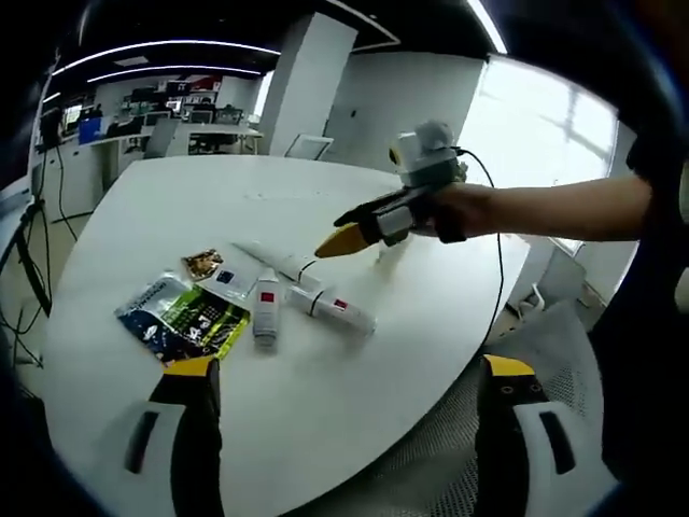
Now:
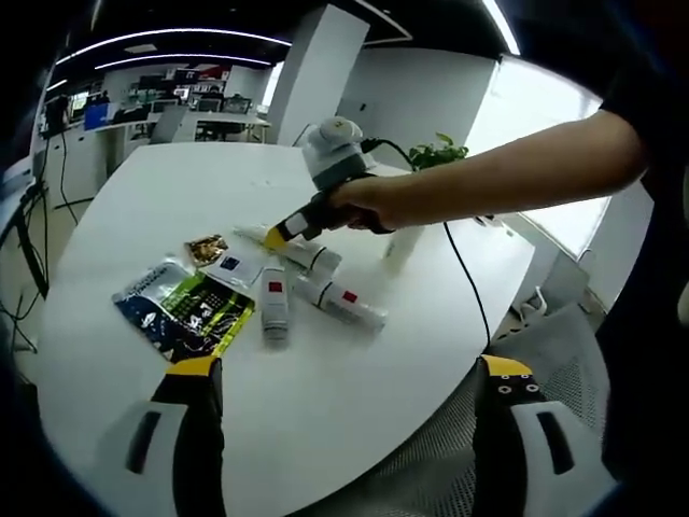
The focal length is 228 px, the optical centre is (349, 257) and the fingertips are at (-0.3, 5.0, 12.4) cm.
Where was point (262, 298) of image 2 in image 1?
[255, 308]
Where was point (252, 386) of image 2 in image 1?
[248, 390]
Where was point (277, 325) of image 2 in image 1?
[266, 332]
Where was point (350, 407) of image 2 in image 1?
[343, 409]
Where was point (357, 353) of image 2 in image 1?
[350, 358]
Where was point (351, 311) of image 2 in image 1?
[342, 319]
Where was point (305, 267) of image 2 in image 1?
[292, 279]
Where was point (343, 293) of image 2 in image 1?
[334, 301]
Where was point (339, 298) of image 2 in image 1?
[330, 307]
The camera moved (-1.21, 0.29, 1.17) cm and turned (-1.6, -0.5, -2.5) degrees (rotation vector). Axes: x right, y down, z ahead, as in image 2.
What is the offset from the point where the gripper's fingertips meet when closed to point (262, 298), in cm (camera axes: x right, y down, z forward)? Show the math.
In image 1: (255, 308)
Lens distortion: small
Without the rotation = (255, 308) rotated by (1.6, 0.5, 2.5) degrees = (256, 297)
Shift in x = 256 - 262 = -6 px, too small to triangulate
Depth by eye: about 22.8 cm
Right of the camera: about -9.4 cm
Down from the camera: about 4.4 cm
Offset = (right, down, depth) - fingertips = (-9.4, 4.4, 22.8) - (-0.3, 5.0, 12.4) = (-9.1, -0.6, 10.4) cm
If I closed now, would that point be between the fingertips? no
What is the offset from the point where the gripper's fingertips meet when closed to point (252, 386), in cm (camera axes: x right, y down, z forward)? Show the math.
In image 1: (248, 390)
Lens distortion: too large to triangulate
Depth by eye: about 17.1 cm
Right of the camera: about -8.9 cm
Down from the camera: about 11.8 cm
Offset = (right, down, depth) - fingertips = (-8.9, 11.8, 17.1) - (-0.3, 5.0, 12.4) = (-8.6, 6.8, 4.7) cm
If I closed now, would that point be between the fingertips? no
